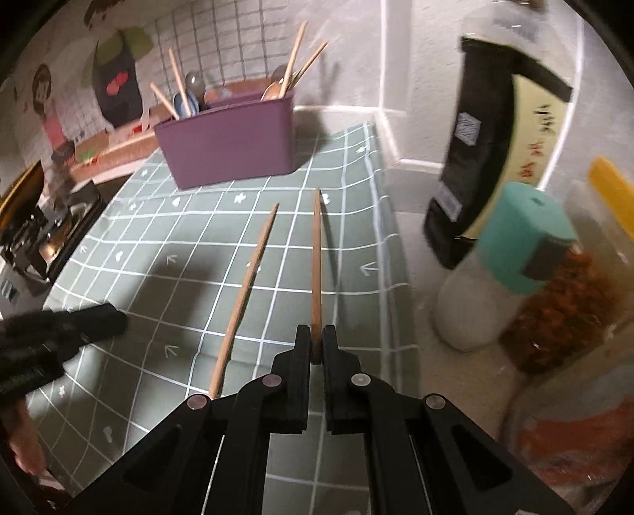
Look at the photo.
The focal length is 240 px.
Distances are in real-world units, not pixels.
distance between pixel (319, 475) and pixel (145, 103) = 622 mm
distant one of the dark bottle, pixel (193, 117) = pixel (193, 117)
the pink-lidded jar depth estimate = no pink-lidded jar in view
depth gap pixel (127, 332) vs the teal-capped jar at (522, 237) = 89 mm
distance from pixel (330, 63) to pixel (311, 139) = 136 mm
